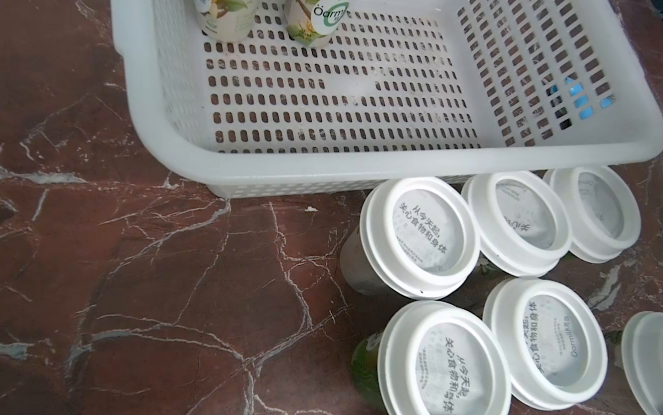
Operator: Does the surface at (341, 217) lie beyond 20 centimetres of the camera? True or false?
Robot: true
Operator: Can you tell how far the surface at (148, 317) is from the camera? (Unit: centimeters)
Robot: 19.5 centimetres
Operator: Distance of the surface at (227, 400) relative to the surface at (599, 160)? (Unit: centimeters)
Robot: 27.2 centimetres
Operator: If I'm looking through this camera, how far away is the surface at (227, 400)? (Unit: centimeters)
Robot: 19.5 centimetres
